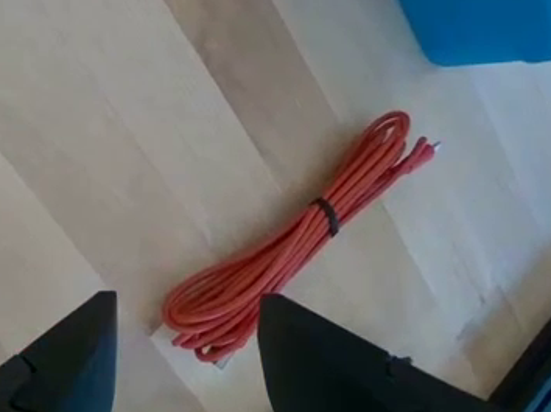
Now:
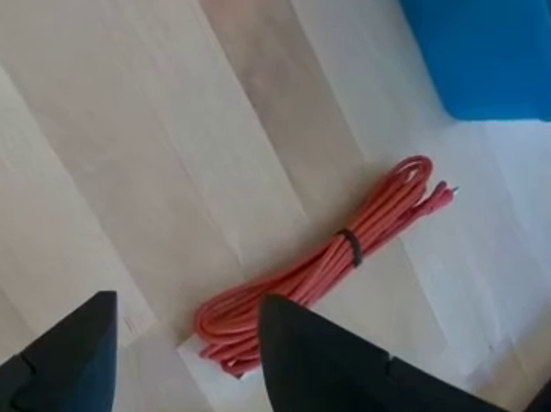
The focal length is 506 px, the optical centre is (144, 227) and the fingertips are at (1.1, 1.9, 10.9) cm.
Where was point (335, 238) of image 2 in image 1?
[309, 209]
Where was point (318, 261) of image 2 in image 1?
[292, 234]
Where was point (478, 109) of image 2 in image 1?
[459, 54]
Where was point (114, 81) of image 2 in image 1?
[55, 64]
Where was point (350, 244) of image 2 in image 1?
[326, 214]
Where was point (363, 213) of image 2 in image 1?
[338, 179]
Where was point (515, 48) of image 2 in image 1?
out of view
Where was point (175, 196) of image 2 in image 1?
[132, 180]
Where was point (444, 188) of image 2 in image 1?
[424, 144]
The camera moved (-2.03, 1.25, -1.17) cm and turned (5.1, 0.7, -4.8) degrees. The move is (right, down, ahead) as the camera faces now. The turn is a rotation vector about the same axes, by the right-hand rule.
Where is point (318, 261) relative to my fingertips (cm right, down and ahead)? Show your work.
Same point in image 1: (292, 234)
Lens distortion: small
With the camera's turn undone = (292, 234) rotated by (-5.1, -0.7, 4.8) degrees = (283, 291)
Disparity in x = 283 − 318 = -35 px
Pixels from centre = 283 − 144 = 139 px
Depth = (focal length × move right − pixels from centre × move ahead) / disparity = (506 × (-2.03) − 139 × (-1.17)) / (-35) = (-1027.18 − (-162.63)) / (-35) = -864.55 / (-35) = 24.7 cm
Right of the camera = (x − centre x) × depth / focal length = (318 − 144) × 24.7 / 506 = 8.5 cm
Down from the camera = (y − centre y) × depth / focal length = (261 − 227) × 24.7 / 506 = 1.7 cm
Offset = (right, down, depth) − fingertips = (8.5, 1.7, 24.7) − (1.1, 1.9, 10.9) = (7.4, -0.2, 13.8) cm
Between the fingers? no
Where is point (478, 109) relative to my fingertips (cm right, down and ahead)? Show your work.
Same point in image 1: (459, 54)
Lens distortion: small
With the camera's turn undone = (459, 54) rotated by (-5.1, -0.7, 4.8) degrees = (454, 130)
Disparity in x = 454 − 478 = -24 px
Pixels from centre = 454 − 144 = 310 px
Depth = (focal length × move right − pixels from centre × move ahead) / disparity = (506 × (-2.03) − 310 × (-1.17)) / (-24) = (-1027.18 − (-362.7)) / (-24) = -664.48 / (-24) = 27.7 cm
Right of the camera ≈ 18.5 cm
Down from the camera ≈ -6.6 cm
Offset = (right, down, depth) − fingertips = (18.5, -6.6, 27.7) − (1.1, 1.9, 10.9) = (17.4, -8.5, 16.8) cm
Between the fingers? no
